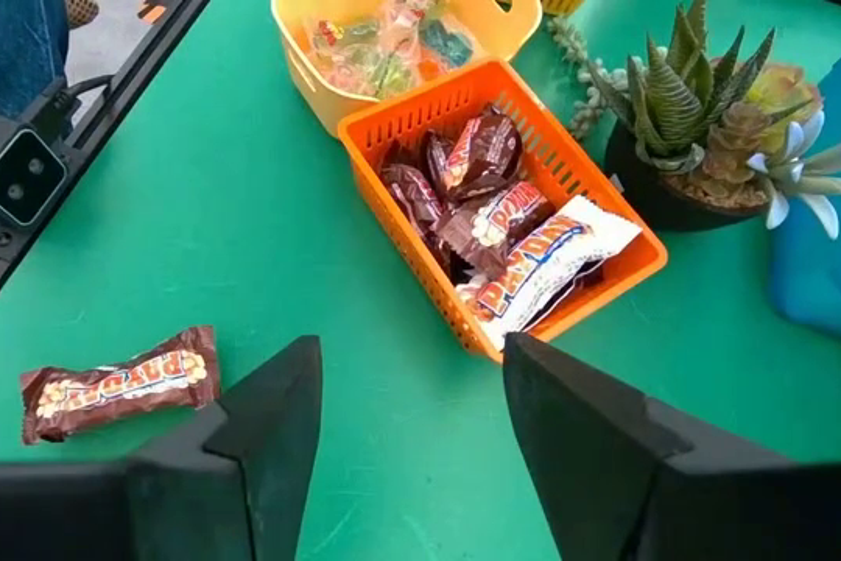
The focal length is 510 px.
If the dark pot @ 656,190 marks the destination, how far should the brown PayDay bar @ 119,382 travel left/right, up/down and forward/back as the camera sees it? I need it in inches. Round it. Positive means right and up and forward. [+11, +4, +2]
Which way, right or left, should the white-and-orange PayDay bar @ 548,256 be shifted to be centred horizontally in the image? left
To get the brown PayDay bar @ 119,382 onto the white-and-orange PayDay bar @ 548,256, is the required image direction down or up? up
